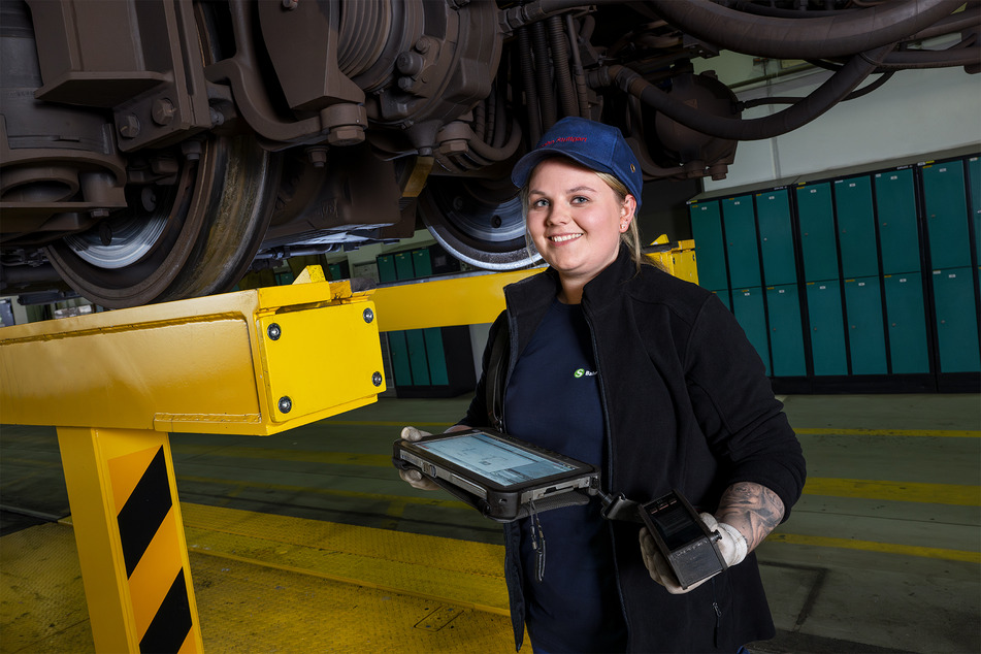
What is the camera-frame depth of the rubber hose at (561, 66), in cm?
266.0
